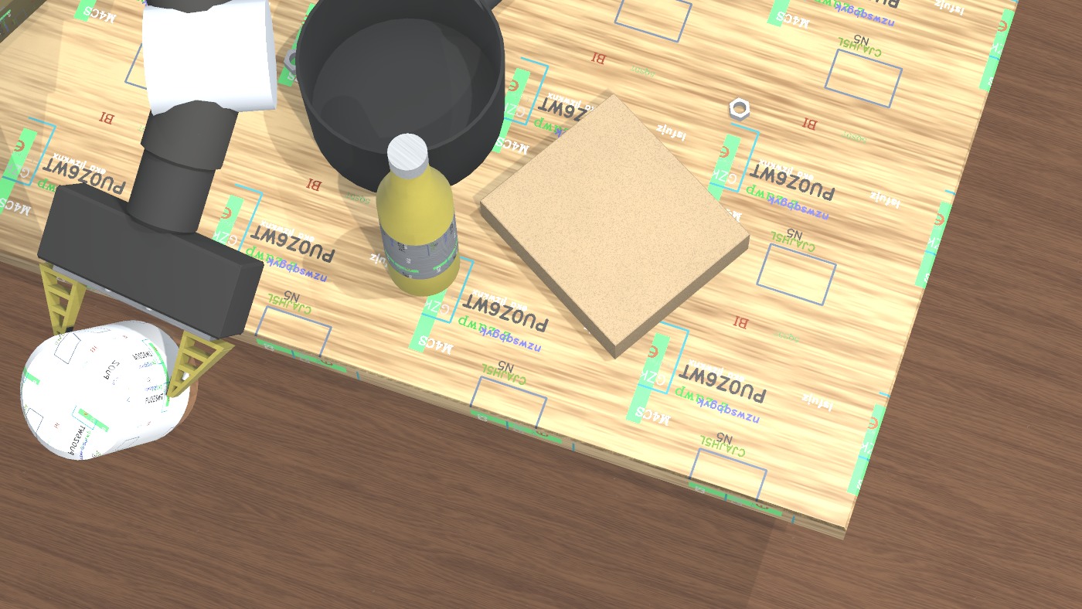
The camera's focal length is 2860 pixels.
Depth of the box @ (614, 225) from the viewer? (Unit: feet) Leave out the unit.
7.6

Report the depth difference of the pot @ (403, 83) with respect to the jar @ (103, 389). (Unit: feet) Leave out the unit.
1.6

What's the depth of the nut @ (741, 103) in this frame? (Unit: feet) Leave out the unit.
7.9

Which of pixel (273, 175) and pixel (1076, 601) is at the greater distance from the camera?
pixel (1076, 601)

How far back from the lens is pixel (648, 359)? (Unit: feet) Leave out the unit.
7.6

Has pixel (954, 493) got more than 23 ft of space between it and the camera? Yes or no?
no

